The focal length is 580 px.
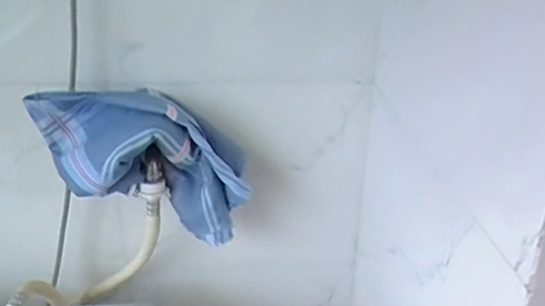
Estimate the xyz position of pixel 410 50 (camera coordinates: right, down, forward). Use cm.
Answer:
(16.7, -12.3, 69.6)

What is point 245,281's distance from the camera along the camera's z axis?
904 mm

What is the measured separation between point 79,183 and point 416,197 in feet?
1.293

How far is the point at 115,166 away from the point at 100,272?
29.7 centimetres

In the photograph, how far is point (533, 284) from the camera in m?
0.375

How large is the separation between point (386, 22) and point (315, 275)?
40.1 centimetres

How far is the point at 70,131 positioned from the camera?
74.1 centimetres

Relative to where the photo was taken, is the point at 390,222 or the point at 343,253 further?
the point at 343,253

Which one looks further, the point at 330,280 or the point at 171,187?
the point at 330,280

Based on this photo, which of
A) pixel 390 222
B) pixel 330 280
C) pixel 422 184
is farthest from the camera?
pixel 330 280

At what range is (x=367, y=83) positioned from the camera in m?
0.811

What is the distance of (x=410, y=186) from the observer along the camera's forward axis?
654 millimetres

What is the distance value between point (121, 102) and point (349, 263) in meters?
0.424

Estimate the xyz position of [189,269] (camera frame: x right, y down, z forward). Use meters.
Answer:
(-0.128, 0.181, 0.893)

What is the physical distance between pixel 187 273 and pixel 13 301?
251 mm

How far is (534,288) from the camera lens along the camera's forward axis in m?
0.376

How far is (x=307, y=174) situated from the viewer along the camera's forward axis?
829 millimetres

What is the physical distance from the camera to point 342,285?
90.8 cm

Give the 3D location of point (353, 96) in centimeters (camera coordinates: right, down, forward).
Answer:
(11.3, -7.8, 80.4)

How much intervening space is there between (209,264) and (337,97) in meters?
0.320

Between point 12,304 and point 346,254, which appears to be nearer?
point 12,304

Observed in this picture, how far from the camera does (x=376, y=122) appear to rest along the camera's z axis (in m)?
0.806

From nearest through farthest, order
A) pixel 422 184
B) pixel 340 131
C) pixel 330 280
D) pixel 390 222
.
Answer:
pixel 422 184
pixel 390 222
pixel 340 131
pixel 330 280
